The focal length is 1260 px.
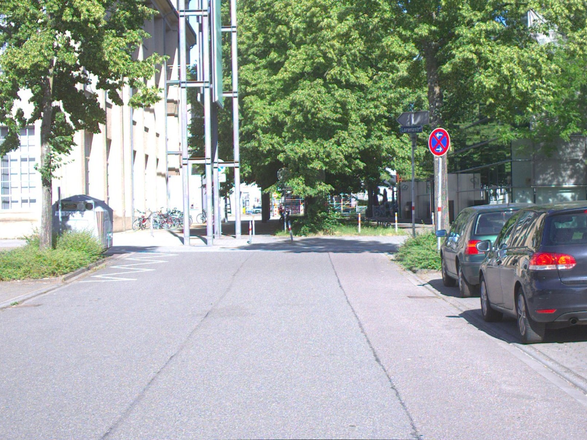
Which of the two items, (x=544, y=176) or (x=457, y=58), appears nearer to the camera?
(x=457, y=58)

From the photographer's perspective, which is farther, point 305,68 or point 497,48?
point 305,68

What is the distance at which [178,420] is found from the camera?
890 cm

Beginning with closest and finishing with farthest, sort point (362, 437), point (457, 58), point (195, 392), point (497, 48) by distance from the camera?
point (362, 437), point (195, 392), point (497, 48), point (457, 58)

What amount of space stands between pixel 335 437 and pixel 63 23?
20818 mm

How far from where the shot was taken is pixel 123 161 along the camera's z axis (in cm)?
6467

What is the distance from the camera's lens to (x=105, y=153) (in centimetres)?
5862

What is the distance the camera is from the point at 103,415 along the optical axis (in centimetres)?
916

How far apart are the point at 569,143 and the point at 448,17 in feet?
78.3

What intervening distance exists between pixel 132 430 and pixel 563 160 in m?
45.1

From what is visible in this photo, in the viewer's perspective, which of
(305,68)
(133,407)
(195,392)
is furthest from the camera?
(305,68)

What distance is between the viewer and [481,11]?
27152 millimetres

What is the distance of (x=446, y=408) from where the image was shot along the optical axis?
943 centimetres

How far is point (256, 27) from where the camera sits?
2054 inches

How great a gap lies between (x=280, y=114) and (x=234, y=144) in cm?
424

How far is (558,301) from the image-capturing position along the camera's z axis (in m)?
12.8

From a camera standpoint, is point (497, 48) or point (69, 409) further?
point (497, 48)

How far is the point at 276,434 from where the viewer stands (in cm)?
829

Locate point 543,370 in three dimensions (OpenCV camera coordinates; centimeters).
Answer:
(232, 138, 1162)

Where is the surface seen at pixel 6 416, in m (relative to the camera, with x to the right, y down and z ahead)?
(-2.15, 1.46, 9.45)

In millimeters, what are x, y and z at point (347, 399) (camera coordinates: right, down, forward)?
(423, 1398, 9841)

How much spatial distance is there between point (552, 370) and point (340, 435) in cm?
394

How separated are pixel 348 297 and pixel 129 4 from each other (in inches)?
520
